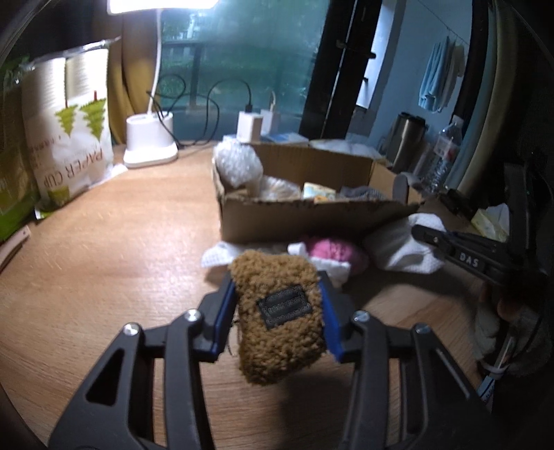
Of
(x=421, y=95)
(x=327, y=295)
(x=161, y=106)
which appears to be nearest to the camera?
(x=327, y=295)

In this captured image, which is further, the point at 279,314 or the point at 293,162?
the point at 293,162

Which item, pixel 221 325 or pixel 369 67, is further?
pixel 369 67

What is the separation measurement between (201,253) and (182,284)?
0.041m

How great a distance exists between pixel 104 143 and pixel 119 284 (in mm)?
226

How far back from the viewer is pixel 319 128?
0.602m

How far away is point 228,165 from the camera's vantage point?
20.1 centimetres

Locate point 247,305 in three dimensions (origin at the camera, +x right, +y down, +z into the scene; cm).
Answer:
(-1.3, 4.0, 9.9)

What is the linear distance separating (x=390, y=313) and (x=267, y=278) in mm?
161

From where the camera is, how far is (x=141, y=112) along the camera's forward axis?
32.8cm

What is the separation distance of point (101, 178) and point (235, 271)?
1.008 feet

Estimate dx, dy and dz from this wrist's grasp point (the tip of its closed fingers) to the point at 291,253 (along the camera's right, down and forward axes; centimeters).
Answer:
(1.4, -1.1, 3.4)

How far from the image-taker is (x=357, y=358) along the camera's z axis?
0.063 metres

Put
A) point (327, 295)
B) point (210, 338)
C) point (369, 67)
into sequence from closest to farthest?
point (210, 338) < point (327, 295) < point (369, 67)

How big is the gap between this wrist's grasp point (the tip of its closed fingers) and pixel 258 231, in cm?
7.2

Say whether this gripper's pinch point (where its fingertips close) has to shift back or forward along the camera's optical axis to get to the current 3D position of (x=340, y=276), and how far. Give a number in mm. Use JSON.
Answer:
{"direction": "forward", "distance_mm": 32}

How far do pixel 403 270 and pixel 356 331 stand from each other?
19.0cm

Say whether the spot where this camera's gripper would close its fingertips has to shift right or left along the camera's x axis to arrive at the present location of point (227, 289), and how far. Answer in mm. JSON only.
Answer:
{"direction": "left", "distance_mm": 22}

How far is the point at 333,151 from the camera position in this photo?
0.995ft

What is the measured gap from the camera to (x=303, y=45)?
0.428m

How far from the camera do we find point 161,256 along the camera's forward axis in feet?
0.613

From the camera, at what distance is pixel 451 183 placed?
0.756m

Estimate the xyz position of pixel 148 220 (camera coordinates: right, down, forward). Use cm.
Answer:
(-14.9, -0.3, 21.8)

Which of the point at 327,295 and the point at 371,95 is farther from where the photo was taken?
the point at 371,95

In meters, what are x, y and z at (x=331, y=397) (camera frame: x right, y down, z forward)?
(0.043, 0.131, 0.116)

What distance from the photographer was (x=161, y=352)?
63mm

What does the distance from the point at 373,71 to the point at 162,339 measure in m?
2.585
